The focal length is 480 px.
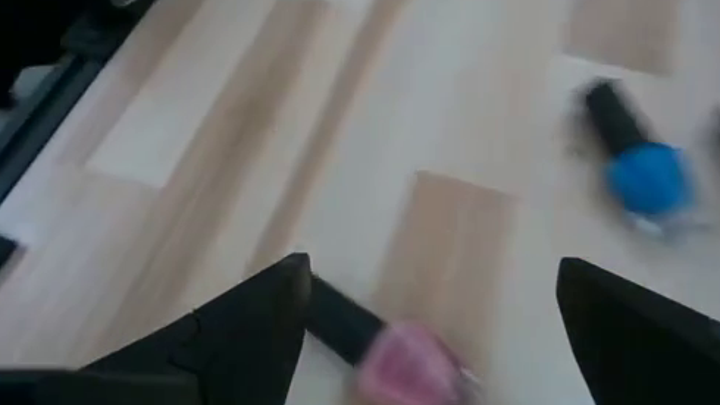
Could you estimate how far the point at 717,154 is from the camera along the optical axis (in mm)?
178

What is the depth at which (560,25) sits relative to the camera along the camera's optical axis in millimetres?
214

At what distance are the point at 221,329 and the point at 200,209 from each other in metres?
0.121

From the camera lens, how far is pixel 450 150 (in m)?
0.188

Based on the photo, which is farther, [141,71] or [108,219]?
[141,71]

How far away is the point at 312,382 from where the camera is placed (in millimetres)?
153

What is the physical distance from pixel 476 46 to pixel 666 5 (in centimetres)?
9.7

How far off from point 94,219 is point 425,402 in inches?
5.44

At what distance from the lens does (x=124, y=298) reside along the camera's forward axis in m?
0.170

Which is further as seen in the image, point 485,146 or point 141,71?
point 141,71

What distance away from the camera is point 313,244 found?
0.174 meters

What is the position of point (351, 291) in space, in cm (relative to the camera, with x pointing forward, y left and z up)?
(16.5, 0.2, -3.1)

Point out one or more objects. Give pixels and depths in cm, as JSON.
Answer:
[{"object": "bottle", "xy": [397, 369], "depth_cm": 14.0}]

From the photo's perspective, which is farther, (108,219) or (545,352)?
(108,219)

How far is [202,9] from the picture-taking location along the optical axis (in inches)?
9.21

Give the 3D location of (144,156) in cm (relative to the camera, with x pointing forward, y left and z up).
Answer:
(19.7, 8.6, 1.9)

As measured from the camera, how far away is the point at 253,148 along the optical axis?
19.5 cm

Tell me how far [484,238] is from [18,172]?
184 mm
